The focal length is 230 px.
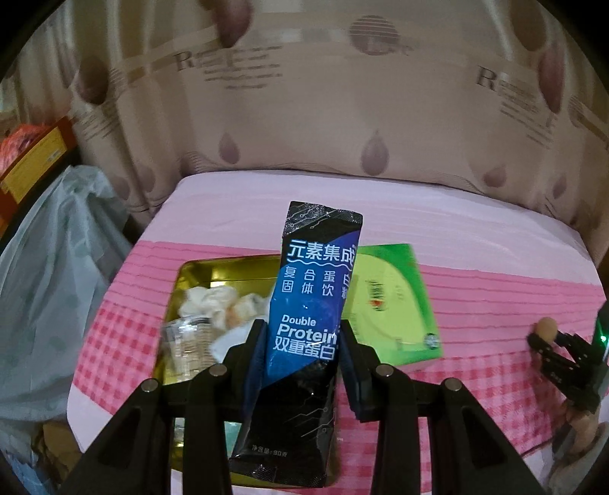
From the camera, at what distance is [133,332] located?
0.844 ft

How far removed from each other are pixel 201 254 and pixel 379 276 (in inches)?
10.24

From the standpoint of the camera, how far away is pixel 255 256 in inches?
10.53

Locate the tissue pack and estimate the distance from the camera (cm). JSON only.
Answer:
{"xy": [388, 305], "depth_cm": 19.6}

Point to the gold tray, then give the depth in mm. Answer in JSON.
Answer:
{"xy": [190, 274], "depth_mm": 271}

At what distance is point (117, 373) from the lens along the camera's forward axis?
21.7 cm

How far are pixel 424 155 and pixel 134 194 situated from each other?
0.652 meters

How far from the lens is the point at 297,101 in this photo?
332 millimetres

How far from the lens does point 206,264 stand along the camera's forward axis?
26.9 cm

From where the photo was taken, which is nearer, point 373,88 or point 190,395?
point 190,395

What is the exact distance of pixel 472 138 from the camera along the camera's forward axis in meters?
0.299

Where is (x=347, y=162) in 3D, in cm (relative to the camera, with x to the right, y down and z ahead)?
(9.0, -18.9, 40.8)

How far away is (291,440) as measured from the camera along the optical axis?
0.083m

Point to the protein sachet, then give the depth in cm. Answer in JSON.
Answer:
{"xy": [304, 305], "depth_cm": 11.7}

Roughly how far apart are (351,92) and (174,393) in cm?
42.6

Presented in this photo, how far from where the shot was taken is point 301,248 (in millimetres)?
134

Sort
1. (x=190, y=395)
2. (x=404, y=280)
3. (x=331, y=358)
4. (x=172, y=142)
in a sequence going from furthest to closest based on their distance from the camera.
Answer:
(x=172, y=142) > (x=404, y=280) > (x=331, y=358) > (x=190, y=395)

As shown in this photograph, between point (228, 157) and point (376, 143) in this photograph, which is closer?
point (376, 143)

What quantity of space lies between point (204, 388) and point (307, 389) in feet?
0.167

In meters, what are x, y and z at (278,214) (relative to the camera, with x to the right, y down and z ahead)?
(-0.036, -0.077, 0.378)
